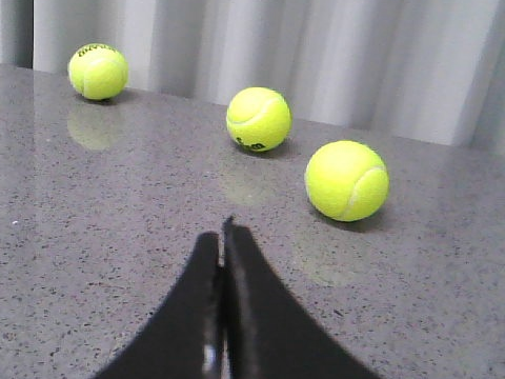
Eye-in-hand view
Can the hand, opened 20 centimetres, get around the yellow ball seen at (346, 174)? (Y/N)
Y
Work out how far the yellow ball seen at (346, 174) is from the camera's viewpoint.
408 millimetres
